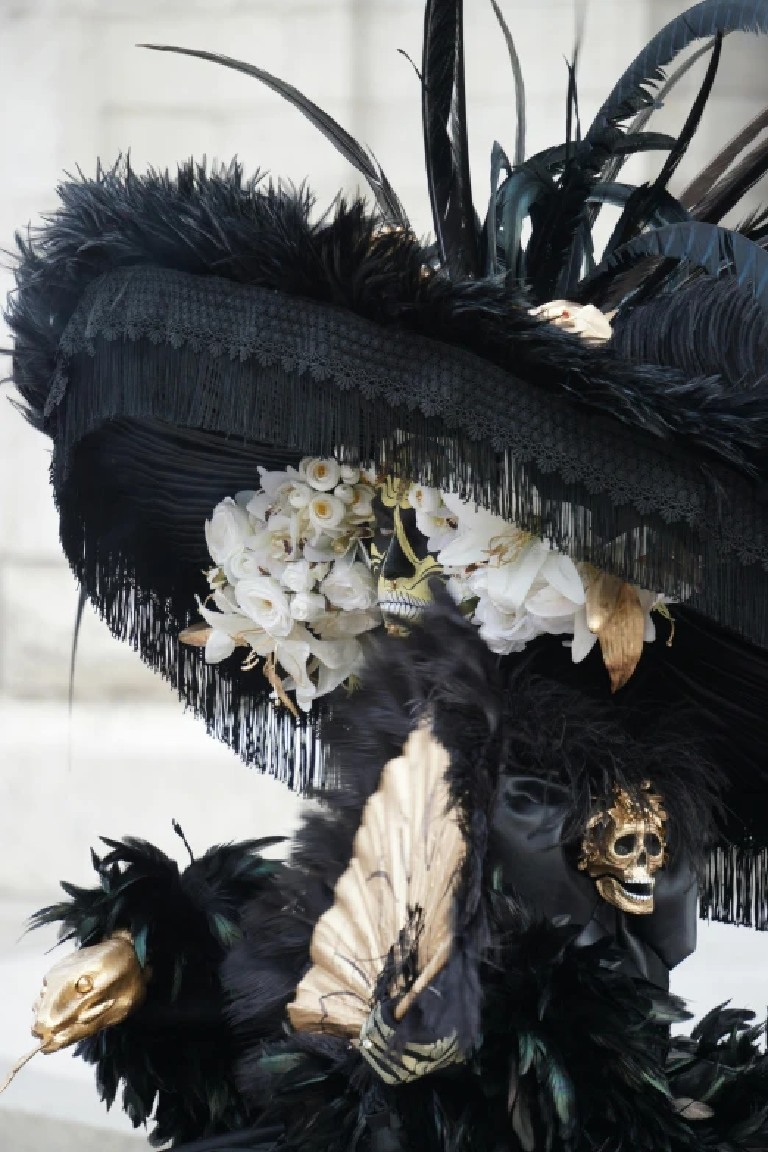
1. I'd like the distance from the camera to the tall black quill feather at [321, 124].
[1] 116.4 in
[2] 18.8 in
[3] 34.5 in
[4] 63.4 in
[4]
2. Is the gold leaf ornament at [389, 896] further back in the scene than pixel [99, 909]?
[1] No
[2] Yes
[1]
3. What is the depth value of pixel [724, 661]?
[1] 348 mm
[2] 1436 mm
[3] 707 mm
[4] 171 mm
[2]
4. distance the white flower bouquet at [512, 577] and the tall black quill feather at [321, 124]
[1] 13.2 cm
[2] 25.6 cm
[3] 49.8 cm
[3]
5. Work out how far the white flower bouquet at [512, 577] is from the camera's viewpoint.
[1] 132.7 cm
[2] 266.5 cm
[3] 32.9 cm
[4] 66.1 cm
[1]
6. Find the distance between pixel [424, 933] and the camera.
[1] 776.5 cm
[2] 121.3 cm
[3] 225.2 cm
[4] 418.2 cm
[2]
